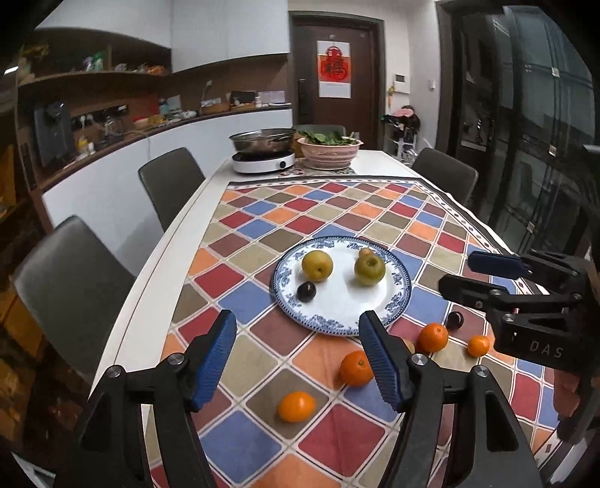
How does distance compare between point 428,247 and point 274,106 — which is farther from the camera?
point 274,106

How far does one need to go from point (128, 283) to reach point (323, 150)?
0.834 metres

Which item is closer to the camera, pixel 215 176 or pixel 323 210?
pixel 323 210

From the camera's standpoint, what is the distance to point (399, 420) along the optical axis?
0.606 ft

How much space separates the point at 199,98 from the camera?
168.1 centimetres

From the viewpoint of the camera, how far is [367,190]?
0.668 m

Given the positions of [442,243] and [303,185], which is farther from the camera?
[303,185]

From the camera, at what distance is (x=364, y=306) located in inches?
12.44

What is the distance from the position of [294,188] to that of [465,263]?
0.513 meters

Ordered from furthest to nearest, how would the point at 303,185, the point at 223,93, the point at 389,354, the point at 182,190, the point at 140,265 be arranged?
1. the point at 223,93
2. the point at 140,265
3. the point at 182,190
4. the point at 303,185
5. the point at 389,354

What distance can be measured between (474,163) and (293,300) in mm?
2353

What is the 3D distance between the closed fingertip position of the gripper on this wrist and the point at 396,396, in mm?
77

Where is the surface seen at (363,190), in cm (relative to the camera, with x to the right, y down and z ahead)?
(20.3, -20.0, 66.9)

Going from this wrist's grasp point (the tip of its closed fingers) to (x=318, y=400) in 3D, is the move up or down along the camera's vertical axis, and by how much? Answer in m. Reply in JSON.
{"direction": "down", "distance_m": 0.124}

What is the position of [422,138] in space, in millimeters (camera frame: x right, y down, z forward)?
(1190, -1112, 1755)

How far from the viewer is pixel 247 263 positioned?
1.337 ft

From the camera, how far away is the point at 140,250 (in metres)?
1.019

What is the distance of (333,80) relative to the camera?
1.845m

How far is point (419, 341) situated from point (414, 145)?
7.298ft

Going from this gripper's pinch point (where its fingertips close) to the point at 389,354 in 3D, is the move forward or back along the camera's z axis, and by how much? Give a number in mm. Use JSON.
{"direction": "back", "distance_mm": 51}

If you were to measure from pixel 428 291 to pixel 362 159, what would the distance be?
839 mm

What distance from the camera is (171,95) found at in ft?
5.262

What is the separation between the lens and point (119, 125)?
3.319 feet

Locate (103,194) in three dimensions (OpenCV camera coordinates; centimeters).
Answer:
(-85.0, -26.7, 71.6)

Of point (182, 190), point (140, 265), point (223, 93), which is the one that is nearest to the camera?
point (182, 190)

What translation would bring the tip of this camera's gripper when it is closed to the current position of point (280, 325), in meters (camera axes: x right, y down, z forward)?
(-0.023, 0.059, 0.171)

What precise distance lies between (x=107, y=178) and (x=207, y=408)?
1.059 meters
